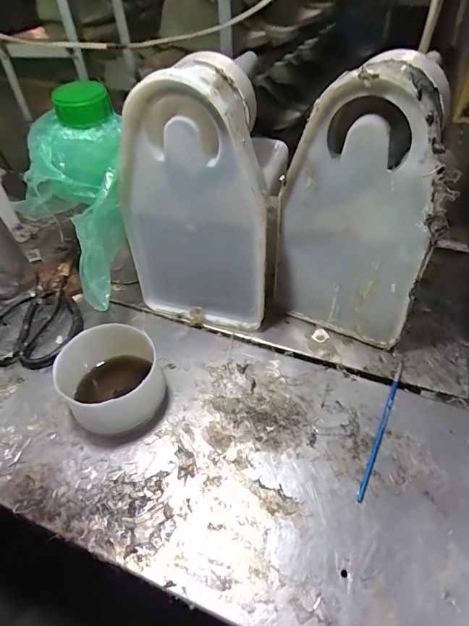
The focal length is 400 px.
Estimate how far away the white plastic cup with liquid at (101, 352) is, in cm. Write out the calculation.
Edge pixels: (53, 379), (165, 379)
Physical size ~ 10.5 cm
Apparent size = 165 - 53 = 112 px
Distance = focal length * physical size / apparent size = 400 * 10.5 / 112 = 37.5 cm
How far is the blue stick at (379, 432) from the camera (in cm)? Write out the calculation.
Edge pixels: (402, 362), (358, 502)
Physical size ~ 13.6 cm
Apparent size = sqrt((402 - 358)**2 + (502 - 362)**2) = 147 px
Distance = focal length * physical size / apparent size = 400 * 13.6 / 147 = 37.0 cm
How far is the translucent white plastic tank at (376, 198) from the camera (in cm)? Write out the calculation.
Edge pixels: (418, 51), (319, 325)
Physical size ~ 27.6 cm
Apparent size = sqrt((418 - 319)**2 + (325 - 51)**2) = 291 px
Distance = focal length * physical size / apparent size = 400 * 27.6 / 291 = 37.9 cm
